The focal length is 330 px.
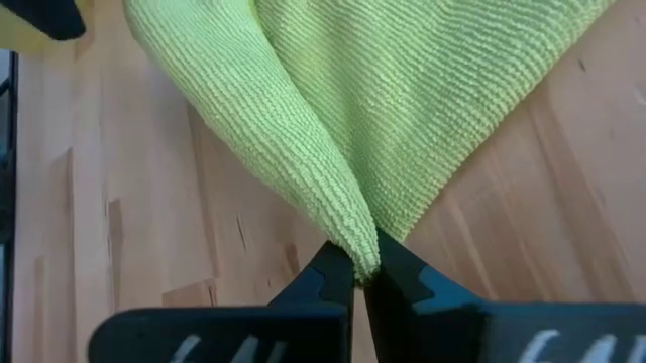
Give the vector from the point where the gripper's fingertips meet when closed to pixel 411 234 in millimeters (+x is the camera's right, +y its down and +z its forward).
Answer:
(18, -1, 3)

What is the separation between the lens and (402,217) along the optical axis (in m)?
0.11

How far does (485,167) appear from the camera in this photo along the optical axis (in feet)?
0.34

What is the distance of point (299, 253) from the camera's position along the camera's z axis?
13.3 centimetres

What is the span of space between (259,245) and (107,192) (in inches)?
5.25

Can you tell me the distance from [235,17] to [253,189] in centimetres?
7.1

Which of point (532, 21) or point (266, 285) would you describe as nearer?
point (532, 21)

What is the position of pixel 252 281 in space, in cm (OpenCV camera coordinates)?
(-3.2, 4.3, 14.2)

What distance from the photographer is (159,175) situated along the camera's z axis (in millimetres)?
185

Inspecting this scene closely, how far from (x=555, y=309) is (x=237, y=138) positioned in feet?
0.31

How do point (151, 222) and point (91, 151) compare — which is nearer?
point (151, 222)

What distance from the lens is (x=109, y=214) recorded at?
0.675 feet

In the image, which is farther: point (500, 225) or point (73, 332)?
point (73, 332)

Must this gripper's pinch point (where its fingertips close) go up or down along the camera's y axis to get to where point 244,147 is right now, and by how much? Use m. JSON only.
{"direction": "up", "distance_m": 0.030}

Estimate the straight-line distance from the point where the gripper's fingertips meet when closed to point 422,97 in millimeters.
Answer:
54

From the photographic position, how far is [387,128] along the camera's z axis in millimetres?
116

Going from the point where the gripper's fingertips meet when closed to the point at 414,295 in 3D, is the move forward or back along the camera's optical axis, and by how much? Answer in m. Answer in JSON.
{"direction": "back", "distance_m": 0.047}

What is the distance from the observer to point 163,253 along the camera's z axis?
17.5 centimetres

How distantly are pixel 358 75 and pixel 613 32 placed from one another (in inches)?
2.99

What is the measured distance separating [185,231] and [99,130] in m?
0.12

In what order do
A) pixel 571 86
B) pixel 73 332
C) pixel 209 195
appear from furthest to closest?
pixel 73 332, pixel 209 195, pixel 571 86

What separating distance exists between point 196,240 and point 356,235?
103 millimetres

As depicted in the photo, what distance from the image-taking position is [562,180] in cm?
9.3

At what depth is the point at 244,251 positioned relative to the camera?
147mm

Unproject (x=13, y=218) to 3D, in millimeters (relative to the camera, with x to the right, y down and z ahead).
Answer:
(-256, 28, 265)

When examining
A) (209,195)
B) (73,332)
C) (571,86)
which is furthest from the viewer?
(73,332)

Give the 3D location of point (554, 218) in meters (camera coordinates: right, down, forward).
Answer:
(0.065, 0.010, 0.093)
